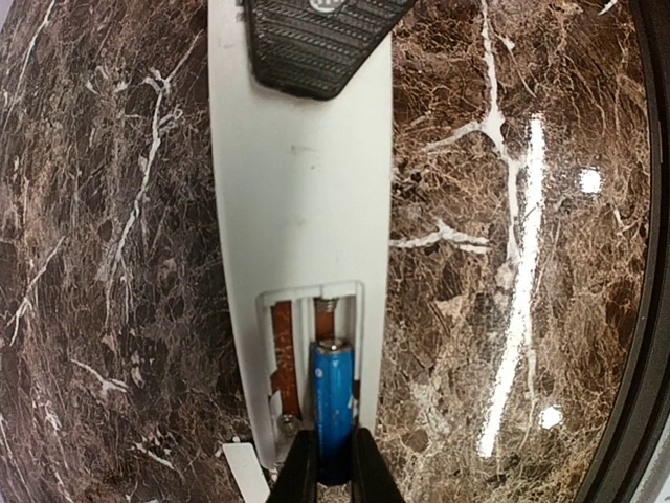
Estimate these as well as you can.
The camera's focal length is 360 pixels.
Query: By how much, and which way, is the remote control at (304, 209) off to the side of the gripper?
Result: Left 0.3 inches
Query: Tell me how far the end effector's fingertips are from the blue battery at (333, 393).
A: 0.9 inches
B: 0.2 inches
C: 0.4 inches
Result: A
Query: What's the distance to the remote control at (304, 209) from the camera position?
A: 1.4 inches
B: 2.7 inches
Result: B
